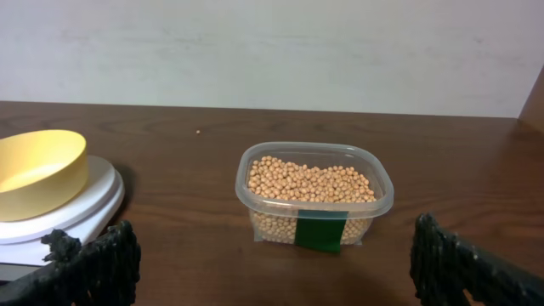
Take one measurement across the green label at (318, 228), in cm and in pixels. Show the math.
Actual size ≈ 4.5 cm
Opposite edges: (297, 226), (341, 232)
Size in the image = √((341 - 297)² + (232 - 226)²) = 44 px
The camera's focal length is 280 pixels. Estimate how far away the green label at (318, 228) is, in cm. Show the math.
Depth = focal length × actual size / size in the image = 280 × 4.5 / 44 = 28.6 cm
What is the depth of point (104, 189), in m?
0.318
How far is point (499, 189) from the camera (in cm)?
38.4
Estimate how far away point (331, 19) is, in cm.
53.1
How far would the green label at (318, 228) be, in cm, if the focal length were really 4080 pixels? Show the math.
Depth = focal length × actual size / size in the image = 4080 × 4.5 / 44 = 417.3 cm
